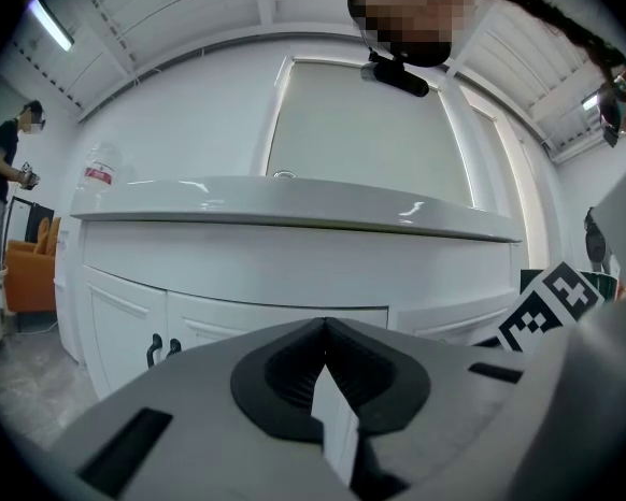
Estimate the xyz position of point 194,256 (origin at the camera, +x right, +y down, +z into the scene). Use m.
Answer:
(-0.149, 0.009, 0.181)

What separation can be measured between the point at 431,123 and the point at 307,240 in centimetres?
164.2

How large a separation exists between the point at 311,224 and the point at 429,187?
111.5cm

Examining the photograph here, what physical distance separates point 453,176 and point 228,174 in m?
1.479

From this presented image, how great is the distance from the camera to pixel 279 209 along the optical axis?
16.6 centimetres

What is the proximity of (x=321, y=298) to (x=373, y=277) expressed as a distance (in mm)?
66

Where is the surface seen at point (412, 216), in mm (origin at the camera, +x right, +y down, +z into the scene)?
(121, -40, 174)

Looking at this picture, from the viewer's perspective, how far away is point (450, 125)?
3.107 feet

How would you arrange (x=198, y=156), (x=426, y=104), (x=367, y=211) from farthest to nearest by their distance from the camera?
(x=426, y=104) > (x=198, y=156) > (x=367, y=211)

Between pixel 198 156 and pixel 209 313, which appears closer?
pixel 209 313

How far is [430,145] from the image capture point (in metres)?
0.913

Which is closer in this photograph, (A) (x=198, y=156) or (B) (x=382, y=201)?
(B) (x=382, y=201)

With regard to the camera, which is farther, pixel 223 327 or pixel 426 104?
pixel 426 104

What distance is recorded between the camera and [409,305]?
0.182m

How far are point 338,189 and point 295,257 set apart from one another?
0.295 feet

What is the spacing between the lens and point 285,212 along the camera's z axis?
0.166 m

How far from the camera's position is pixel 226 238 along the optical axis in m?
0.184

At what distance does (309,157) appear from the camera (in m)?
0.882

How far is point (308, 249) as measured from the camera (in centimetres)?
18.5

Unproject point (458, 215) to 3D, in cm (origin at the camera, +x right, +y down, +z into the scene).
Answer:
(20.9, -4.8, 18.0)

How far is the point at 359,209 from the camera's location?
0.559 ft

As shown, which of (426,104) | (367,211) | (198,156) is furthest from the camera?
(426,104)
